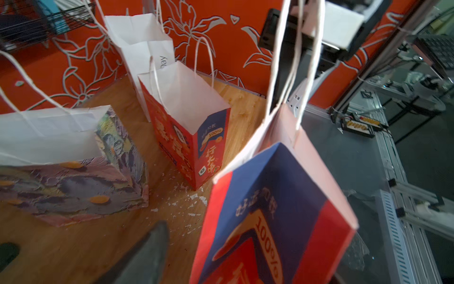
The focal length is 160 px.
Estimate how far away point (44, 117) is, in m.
0.268
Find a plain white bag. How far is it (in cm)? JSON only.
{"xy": [137, 36], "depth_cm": 57.7}
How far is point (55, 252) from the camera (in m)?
0.371
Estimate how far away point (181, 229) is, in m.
0.433
